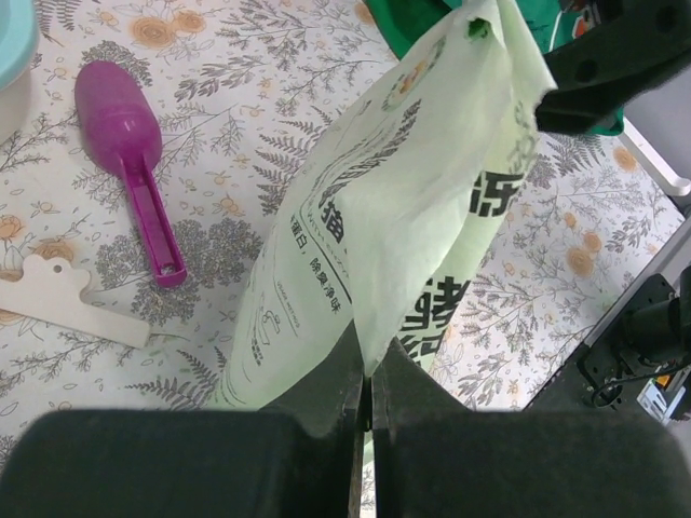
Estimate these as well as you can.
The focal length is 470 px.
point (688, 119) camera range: 0.639 meters
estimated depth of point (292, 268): 0.163 meters
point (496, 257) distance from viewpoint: 0.502 meters
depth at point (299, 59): 0.523 meters
